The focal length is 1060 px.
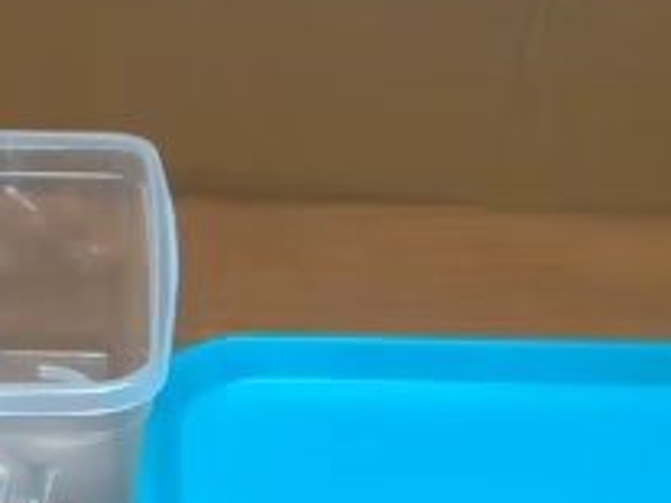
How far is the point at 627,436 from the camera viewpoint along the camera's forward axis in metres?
0.437

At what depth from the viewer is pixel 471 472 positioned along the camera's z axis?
40.2cm

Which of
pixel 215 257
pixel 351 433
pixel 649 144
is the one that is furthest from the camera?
pixel 649 144

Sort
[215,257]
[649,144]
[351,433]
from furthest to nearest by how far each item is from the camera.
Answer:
1. [649,144]
2. [215,257]
3. [351,433]

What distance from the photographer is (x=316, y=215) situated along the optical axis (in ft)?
2.019

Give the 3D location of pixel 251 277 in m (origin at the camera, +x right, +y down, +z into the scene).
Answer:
(-0.044, 0.014, 0.540)

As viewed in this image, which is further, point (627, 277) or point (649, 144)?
point (649, 144)

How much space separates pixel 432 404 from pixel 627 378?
0.090 metres

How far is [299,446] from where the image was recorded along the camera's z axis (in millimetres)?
404

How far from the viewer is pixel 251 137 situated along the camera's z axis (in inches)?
24.52

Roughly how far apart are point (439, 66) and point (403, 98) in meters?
0.026

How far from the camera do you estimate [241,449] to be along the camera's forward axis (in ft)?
1.306

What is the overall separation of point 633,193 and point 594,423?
25.2 cm

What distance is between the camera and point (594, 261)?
23.39 inches

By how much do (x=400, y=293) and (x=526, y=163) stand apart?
14.8 cm

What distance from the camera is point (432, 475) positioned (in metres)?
0.397

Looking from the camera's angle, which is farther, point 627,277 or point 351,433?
point 627,277

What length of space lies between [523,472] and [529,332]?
119mm

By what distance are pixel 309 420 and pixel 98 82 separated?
27.4cm

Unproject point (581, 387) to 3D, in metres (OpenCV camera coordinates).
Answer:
(0.103, 0.059, 0.466)

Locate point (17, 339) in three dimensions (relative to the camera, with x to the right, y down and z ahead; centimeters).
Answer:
(-13.8, 3.8, 44.2)

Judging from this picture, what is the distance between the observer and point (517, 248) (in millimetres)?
602
